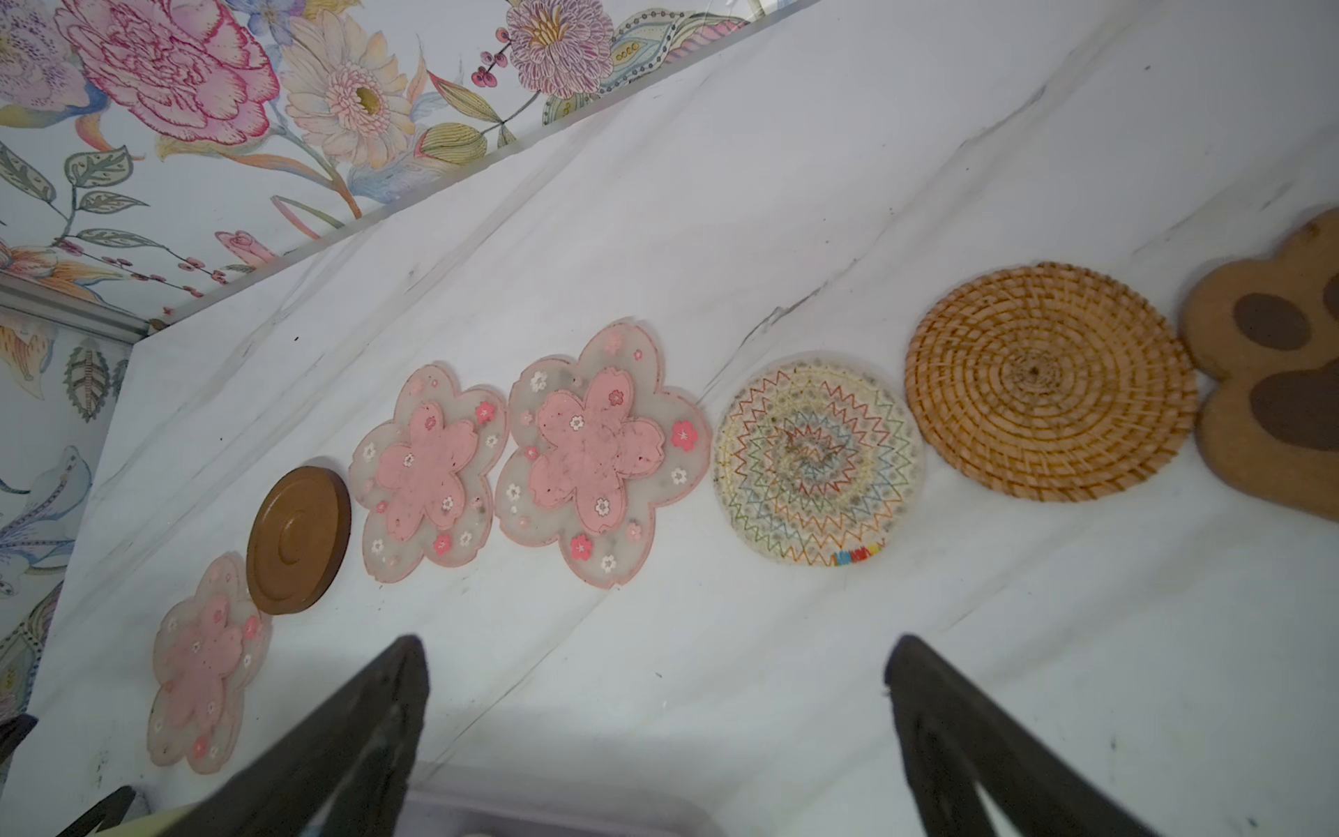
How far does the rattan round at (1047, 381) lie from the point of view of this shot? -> Approximately 215 mm.
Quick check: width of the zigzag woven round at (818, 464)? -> Approximately 103 mm.
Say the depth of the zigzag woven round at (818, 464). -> Approximately 244 mm.
